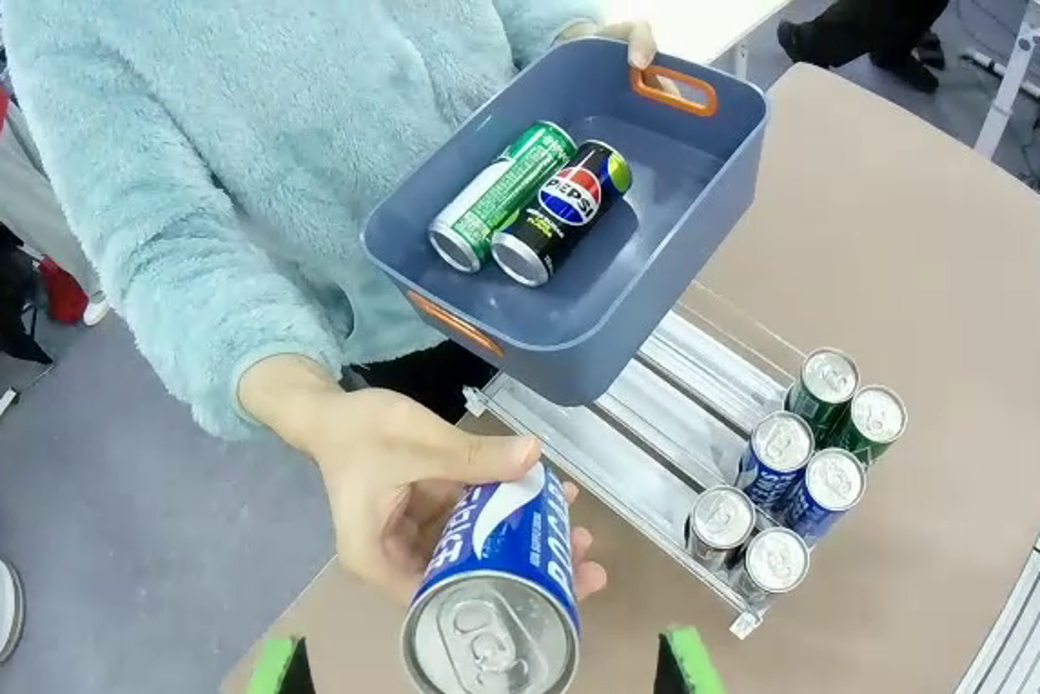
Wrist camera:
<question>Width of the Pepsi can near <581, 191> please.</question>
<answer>1.8 inches</answer>
